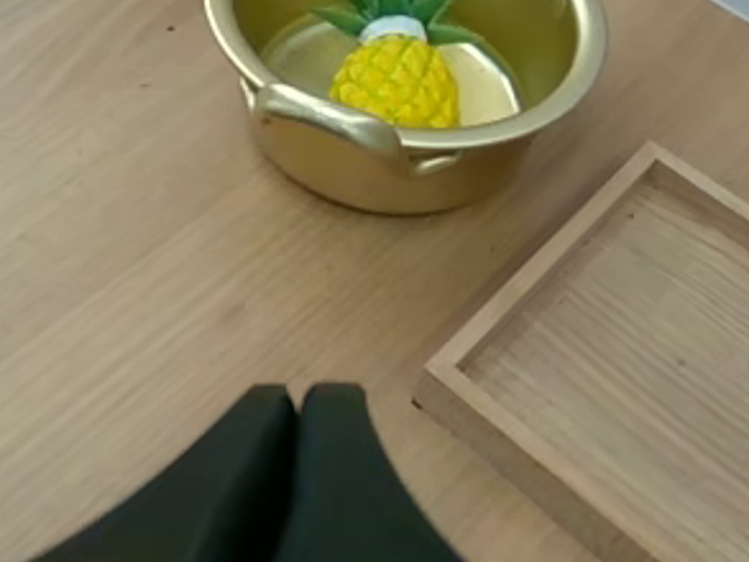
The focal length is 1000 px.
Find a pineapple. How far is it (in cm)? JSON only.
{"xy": [394, 77], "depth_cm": 39.2}
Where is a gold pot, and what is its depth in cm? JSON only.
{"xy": [538, 8], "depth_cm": 45.0}
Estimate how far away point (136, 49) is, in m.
0.46
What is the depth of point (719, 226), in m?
0.43
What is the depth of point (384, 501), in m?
0.09
